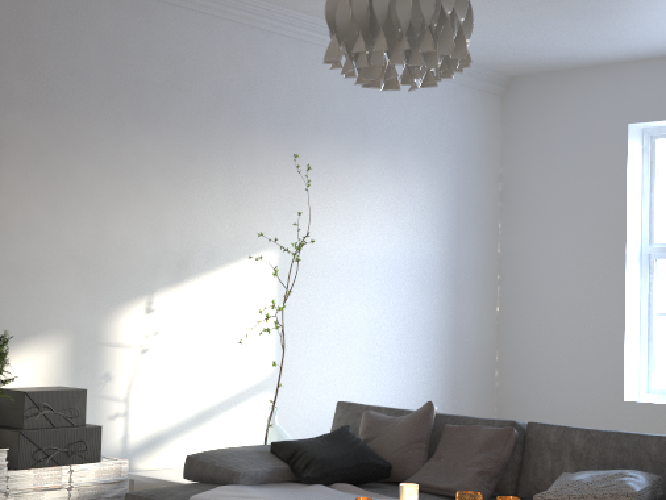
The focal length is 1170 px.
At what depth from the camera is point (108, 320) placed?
5406 millimetres

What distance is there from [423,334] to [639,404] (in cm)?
137

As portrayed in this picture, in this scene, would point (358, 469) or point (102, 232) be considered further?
point (102, 232)

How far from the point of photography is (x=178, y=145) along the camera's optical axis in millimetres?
5743

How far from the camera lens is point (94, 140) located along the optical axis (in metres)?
5.36

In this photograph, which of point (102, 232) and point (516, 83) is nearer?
point (102, 232)

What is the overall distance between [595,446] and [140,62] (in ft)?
8.98

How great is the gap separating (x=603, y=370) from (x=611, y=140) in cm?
144

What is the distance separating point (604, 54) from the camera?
280 inches

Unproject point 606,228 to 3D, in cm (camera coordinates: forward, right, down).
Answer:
(734, 171, -14)

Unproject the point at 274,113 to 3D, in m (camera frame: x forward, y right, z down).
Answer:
(6.26, -0.31, -0.73)

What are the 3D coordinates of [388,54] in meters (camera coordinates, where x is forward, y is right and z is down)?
(2.67, 0.13, -0.45)

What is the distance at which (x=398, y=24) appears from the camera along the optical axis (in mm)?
2660

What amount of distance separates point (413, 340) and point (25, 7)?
3200mm

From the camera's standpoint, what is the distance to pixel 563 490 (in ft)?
14.2

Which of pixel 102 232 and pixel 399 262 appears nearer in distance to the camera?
pixel 102 232

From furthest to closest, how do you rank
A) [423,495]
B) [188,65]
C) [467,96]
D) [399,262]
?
[467,96] > [399,262] > [188,65] > [423,495]

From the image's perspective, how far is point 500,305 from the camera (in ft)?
25.7

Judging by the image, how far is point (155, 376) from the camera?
18.4ft

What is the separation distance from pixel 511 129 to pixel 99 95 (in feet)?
11.0

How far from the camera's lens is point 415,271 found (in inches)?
282

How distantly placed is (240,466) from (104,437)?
83 cm

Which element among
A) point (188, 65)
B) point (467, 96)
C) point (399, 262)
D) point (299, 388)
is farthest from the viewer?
point (467, 96)
